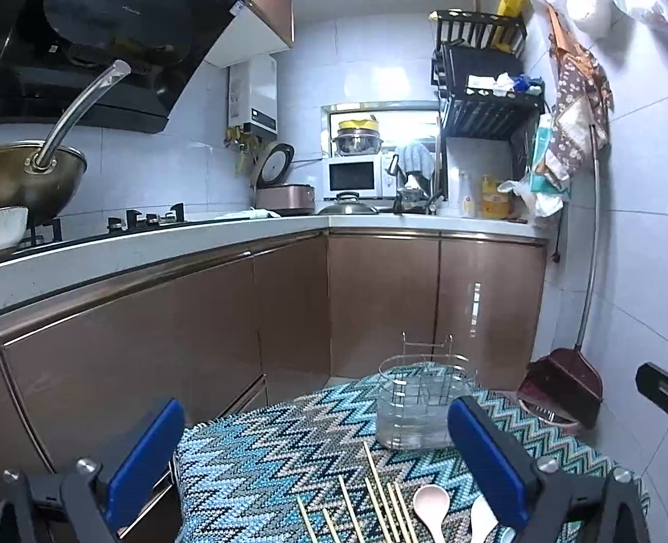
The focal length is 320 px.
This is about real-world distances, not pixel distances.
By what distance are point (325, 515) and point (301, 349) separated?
2.424 feet

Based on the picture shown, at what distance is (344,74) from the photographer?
1667mm

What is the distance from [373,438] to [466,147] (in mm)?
1614

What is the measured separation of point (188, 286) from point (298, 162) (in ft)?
4.919

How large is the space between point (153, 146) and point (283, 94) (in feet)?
3.483

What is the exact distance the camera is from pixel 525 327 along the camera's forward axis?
1128 millimetres

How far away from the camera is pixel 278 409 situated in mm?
537

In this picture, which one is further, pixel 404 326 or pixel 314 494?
pixel 404 326

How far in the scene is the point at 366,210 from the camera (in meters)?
1.350

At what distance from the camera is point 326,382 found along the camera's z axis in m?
1.350

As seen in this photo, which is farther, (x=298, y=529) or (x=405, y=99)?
(x=405, y=99)

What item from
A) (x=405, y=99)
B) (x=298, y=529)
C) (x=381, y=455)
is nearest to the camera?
(x=298, y=529)

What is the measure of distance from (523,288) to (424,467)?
3.236 feet

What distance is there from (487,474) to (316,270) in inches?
43.06

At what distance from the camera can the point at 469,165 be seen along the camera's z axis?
5.157 feet

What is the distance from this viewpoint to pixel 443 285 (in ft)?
3.925

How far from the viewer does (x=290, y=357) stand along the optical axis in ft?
3.103

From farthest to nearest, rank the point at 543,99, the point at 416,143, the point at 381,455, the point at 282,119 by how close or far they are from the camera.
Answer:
1. the point at 282,119
2. the point at 416,143
3. the point at 543,99
4. the point at 381,455

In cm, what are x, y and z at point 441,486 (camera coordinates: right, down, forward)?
(15.4, 28.8, 34.0)

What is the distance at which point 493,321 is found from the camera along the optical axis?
3.814 feet

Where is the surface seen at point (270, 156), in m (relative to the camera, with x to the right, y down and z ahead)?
(-0.332, -0.630, 1.610)

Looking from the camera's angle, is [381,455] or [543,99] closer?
[381,455]

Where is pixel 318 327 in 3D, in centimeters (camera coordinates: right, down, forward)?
(-6.1, 21.8, 120.9)
